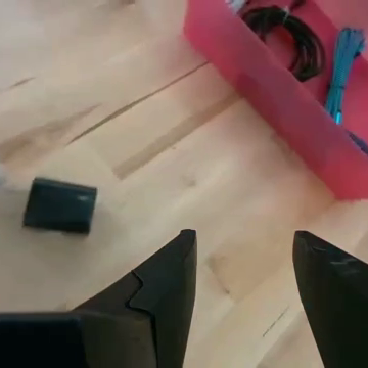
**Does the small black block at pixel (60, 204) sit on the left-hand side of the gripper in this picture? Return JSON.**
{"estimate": true}

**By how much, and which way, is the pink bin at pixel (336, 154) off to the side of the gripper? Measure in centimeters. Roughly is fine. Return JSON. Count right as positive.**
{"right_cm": 9}

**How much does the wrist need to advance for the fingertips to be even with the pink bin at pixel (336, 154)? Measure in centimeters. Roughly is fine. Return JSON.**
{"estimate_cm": 18}

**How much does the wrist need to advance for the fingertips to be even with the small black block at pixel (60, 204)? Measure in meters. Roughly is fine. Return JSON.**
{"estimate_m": 0.09}

